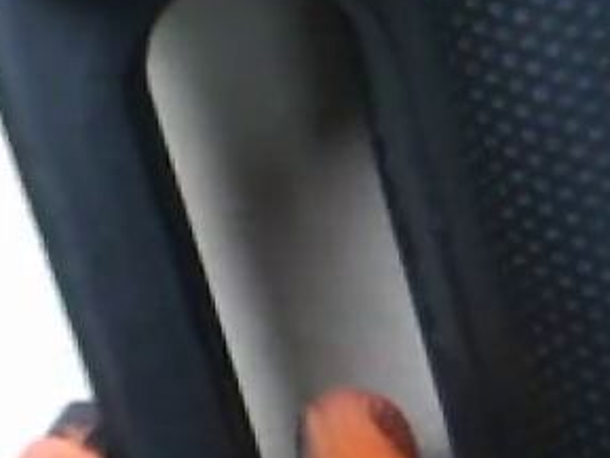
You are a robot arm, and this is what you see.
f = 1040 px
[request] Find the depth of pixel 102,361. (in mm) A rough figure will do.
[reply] Close to 94mm.
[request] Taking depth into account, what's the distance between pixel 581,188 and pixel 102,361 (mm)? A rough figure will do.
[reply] Approximately 45mm.
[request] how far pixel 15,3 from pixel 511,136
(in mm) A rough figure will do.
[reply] Roughly 44mm.
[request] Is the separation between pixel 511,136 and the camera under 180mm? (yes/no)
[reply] yes
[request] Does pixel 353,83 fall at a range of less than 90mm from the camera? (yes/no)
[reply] no
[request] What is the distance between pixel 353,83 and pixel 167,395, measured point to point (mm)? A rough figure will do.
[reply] approx 56mm
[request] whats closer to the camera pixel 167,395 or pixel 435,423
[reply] Pixel 167,395, by the look of it.
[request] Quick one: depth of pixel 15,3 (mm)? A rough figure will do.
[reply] I'd estimate 85mm.
